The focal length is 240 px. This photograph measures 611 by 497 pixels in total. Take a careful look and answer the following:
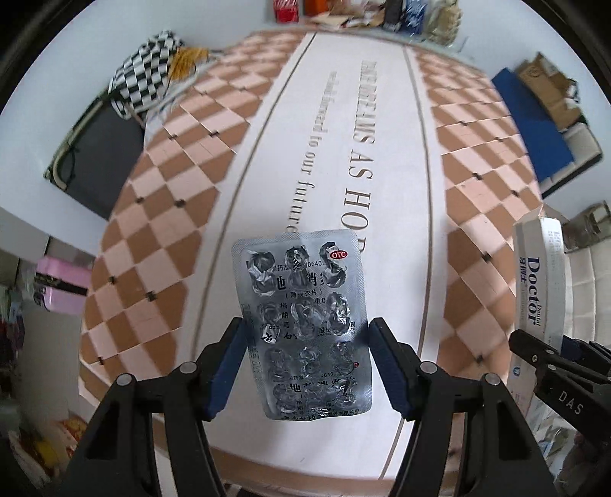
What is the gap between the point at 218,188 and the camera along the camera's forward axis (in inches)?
9.45

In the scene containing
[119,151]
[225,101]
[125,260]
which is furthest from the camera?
[119,151]

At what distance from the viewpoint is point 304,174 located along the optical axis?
23.8 centimetres

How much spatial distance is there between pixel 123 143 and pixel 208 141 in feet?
2.512

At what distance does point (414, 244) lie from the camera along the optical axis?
20.8 centimetres

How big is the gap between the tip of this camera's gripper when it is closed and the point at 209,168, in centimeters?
22.1

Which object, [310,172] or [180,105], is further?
[180,105]

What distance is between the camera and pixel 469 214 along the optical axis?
21.7cm

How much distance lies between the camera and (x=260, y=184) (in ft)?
0.778

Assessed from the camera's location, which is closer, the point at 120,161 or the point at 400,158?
the point at 400,158

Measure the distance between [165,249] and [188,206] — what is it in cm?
5.4

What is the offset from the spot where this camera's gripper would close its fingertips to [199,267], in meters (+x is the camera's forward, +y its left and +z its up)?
(0.084, 0.106, 0.027)

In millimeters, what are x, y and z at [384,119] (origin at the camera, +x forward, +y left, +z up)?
(262, -104, 188)

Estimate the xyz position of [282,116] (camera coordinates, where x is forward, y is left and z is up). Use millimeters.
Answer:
(268, 33, 191)

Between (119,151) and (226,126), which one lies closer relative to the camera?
(226,126)

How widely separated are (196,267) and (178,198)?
93 millimetres

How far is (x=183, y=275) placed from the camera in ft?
0.701

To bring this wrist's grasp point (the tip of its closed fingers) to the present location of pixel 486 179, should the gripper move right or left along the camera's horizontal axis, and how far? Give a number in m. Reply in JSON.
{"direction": "right", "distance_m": 0.242}

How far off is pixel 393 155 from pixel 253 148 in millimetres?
165

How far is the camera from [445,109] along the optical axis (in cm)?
27.5

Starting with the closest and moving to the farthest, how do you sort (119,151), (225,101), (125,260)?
(125,260) < (225,101) < (119,151)

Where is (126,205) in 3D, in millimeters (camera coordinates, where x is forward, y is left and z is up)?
(246, 249, 75)

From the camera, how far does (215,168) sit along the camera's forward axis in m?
0.249

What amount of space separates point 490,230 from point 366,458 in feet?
0.894

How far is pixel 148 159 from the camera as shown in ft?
0.882

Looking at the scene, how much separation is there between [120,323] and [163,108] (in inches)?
35.83
